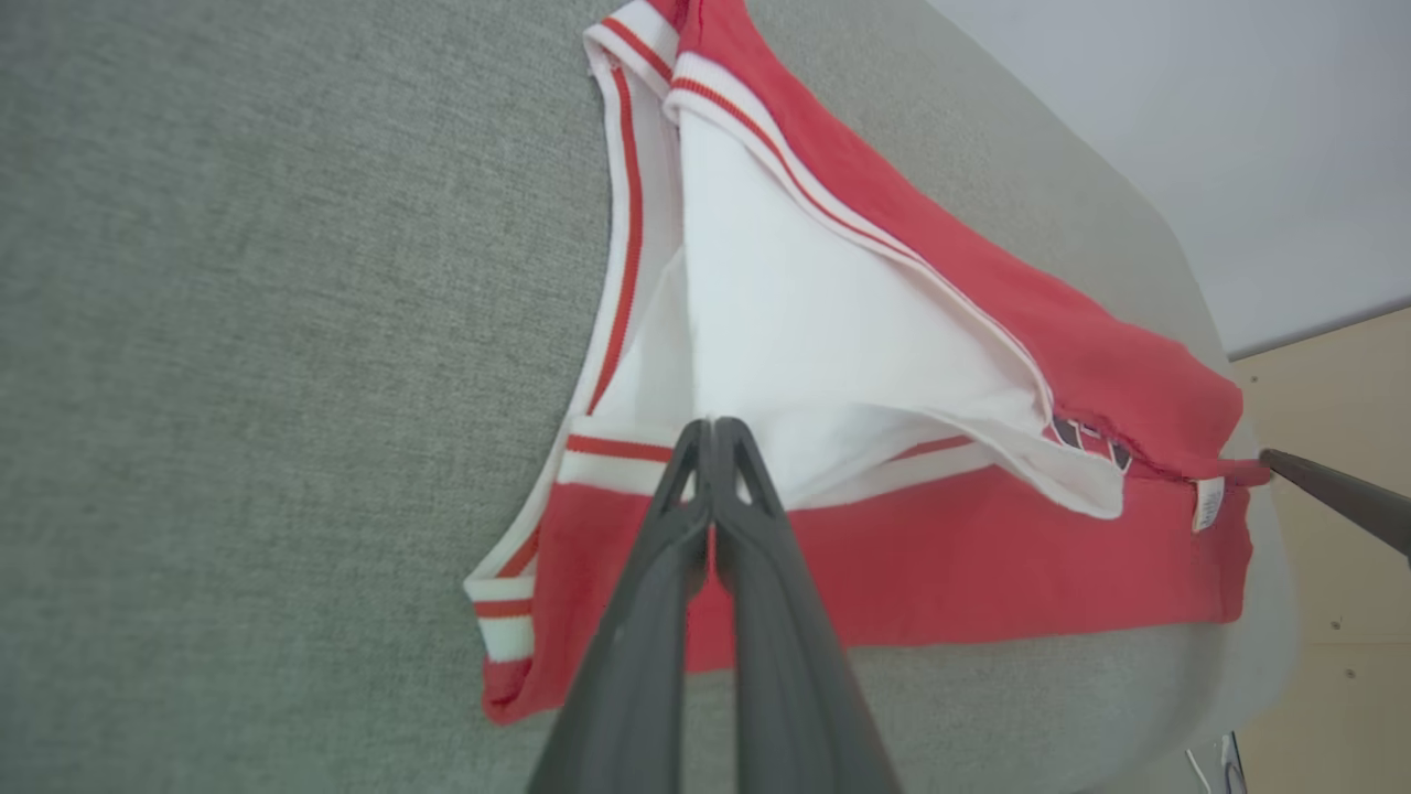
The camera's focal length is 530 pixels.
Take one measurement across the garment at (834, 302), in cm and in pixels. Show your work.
Real span: about 19.0 cm
Endpoints: (804, 87), (882, 644)
Span in the image = sqrt((882 - 804)^2 + (644 - 87)^2) = 562 px
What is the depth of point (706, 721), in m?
0.134
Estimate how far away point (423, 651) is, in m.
0.106
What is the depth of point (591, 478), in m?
0.123
